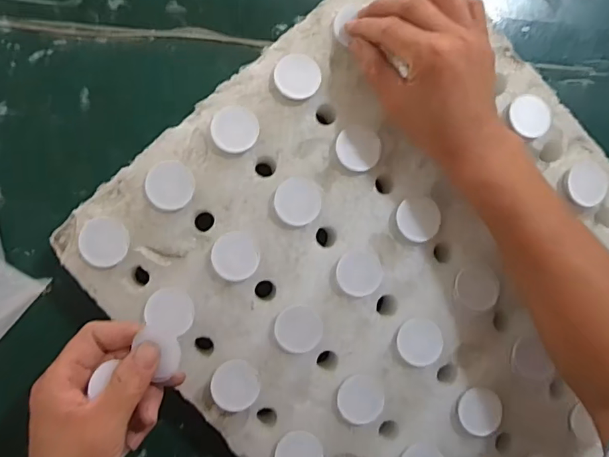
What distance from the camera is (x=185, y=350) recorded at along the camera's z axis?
357mm

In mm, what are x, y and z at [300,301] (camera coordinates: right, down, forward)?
(-3, 54, 370)

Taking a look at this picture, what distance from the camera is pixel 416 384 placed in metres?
0.38

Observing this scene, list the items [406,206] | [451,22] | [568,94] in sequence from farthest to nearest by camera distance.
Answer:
[568,94] → [406,206] → [451,22]

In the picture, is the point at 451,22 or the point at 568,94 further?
the point at 568,94

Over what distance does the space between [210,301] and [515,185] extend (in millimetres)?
225

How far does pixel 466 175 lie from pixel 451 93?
5.7 cm

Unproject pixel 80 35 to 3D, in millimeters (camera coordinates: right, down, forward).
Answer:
(-179, -154, 389)

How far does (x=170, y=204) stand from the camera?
13.91 inches

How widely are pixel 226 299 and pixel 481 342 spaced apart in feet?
0.66

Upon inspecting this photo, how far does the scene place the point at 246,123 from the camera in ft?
1.17

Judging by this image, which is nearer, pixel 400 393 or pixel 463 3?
pixel 463 3

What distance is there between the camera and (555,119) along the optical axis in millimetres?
402

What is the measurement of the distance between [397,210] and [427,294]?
6.9 centimetres

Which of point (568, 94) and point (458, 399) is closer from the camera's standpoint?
point (458, 399)

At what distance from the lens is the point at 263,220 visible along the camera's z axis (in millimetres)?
365

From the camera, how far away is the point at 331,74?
377 mm

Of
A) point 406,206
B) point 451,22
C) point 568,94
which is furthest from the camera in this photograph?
point 568,94

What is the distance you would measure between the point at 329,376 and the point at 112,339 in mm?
159

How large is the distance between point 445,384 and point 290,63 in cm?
27.0

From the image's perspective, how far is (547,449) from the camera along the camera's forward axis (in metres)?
0.40

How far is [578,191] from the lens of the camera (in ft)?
1.31

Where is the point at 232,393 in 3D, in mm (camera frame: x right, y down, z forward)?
(-52, 119, 359)
